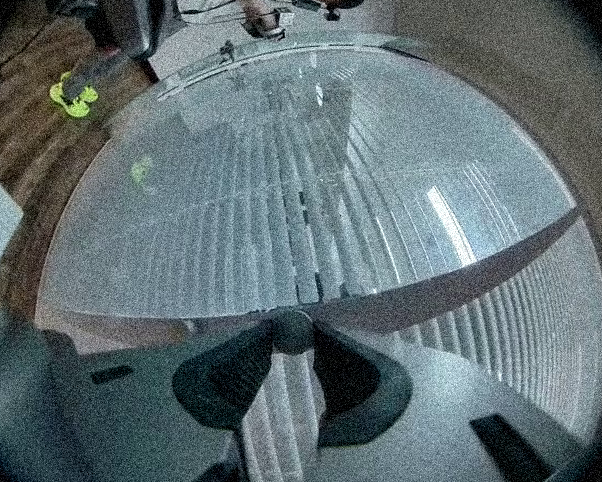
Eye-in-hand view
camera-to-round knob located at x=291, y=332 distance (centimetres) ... 11
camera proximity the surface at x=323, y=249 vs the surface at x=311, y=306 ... surface at x=311, y=306
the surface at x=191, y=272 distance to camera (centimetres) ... 16
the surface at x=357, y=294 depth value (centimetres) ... 13
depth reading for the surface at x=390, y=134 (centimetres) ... 23
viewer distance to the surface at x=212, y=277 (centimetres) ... 15
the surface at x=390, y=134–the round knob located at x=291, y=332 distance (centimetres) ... 32
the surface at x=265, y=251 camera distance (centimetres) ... 16
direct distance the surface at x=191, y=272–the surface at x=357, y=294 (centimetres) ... 17
